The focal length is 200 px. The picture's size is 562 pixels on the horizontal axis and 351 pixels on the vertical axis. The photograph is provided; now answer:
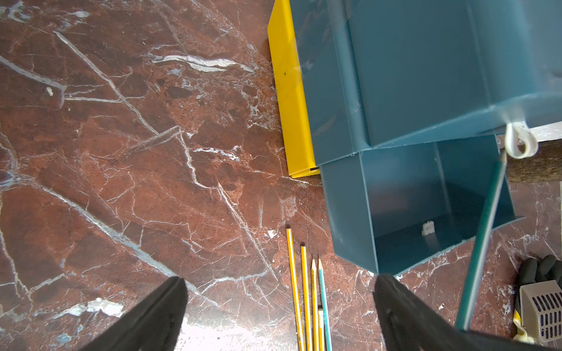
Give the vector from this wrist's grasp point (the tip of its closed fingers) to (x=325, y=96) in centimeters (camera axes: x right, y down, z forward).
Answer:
(4.0, -11.4, 7.7)

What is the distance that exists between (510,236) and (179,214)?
25.70 inches

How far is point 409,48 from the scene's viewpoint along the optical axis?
106 millimetres

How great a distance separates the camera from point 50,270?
0.621ft

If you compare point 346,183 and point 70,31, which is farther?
point 70,31

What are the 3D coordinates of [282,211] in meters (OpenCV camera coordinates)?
(0.003, 0.048, 0.269)

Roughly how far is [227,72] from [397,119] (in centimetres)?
22.8

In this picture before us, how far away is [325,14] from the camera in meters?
0.158

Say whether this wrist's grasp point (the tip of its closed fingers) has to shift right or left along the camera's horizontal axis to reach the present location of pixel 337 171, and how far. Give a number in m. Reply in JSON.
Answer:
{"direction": "right", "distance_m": 0.050}

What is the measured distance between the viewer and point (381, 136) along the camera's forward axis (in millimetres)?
131

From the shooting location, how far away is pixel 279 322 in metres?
0.252

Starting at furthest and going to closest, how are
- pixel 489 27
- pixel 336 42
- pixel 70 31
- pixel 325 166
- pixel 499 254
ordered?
pixel 499 254 → pixel 70 31 → pixel 325 166 → pixel 336 42 → pixel 489 27

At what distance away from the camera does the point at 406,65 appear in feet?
0.357

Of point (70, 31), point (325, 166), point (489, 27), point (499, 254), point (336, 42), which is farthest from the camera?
point (499, 254)

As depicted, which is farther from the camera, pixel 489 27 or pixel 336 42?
pixel 336 42

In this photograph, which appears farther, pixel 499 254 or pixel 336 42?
pixel 499 254

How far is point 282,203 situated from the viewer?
10.68 inches

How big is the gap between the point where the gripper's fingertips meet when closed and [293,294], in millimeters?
193

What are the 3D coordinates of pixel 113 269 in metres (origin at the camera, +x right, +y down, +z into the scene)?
(-0.173, 0.093, 0.204)

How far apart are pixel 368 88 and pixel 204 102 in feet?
0.656

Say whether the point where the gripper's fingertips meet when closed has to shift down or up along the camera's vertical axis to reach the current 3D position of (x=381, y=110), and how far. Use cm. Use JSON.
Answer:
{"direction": "up", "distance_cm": 8.9}

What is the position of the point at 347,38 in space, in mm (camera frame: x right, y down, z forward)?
(50, -94, 145)

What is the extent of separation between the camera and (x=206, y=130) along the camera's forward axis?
9.86 inches

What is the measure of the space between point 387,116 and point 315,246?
0.667 ft

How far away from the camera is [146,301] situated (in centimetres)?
7.6

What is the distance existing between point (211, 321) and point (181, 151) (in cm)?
18.9

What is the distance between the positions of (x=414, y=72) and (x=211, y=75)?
0.236 meters
